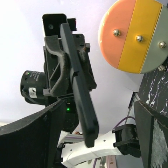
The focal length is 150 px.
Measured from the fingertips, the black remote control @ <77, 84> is 2.9 cm away.
